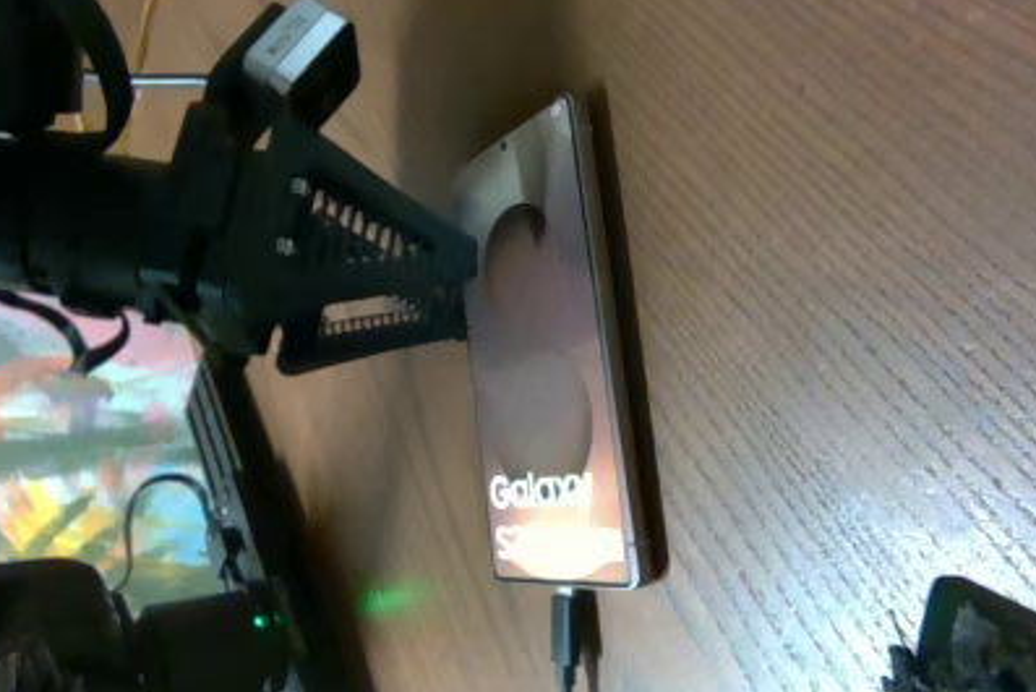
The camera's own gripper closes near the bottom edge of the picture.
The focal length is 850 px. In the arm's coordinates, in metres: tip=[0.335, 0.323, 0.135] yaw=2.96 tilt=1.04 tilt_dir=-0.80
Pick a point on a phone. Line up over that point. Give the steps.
Phone: pixel (557, 440)
Where the gripper would land: (1012, 571)
Gap right in the picture ≈ -0.135 m
Gap up in the picture ≈ 0.029 m
Picture right, in the arm's axes = (cos(yaw), sin(yaw)) = (cos(2.96), sin(2.96)) = (-0.984, 0.181)
Picture up, in the arm's axes = (-sin(yaw), cos(yaw)) = (-0.181, -0.984)
Move = gap right × picture right + gap up × picture up = -0.135 × (-0.984, 0.181) + 0.029 × (-0.181, -0.984) = (0.128, -0.053) m
Goal = tip + move = (0.335, 0.323) + (0.128, -0.053) = (0.463, 0.270) m
Length of the move = √(0.128² + (-0.053)²) = 0.139 m
Lined up to begin with (within 0.02 m)? 0.139 ≥ 0.02, so no
